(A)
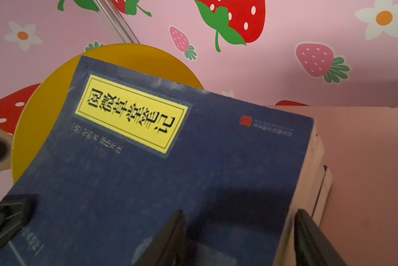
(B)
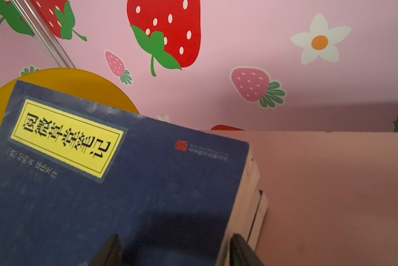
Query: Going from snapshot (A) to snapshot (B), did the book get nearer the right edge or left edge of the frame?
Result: Left edge.
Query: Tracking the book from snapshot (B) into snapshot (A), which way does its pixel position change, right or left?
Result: Right.
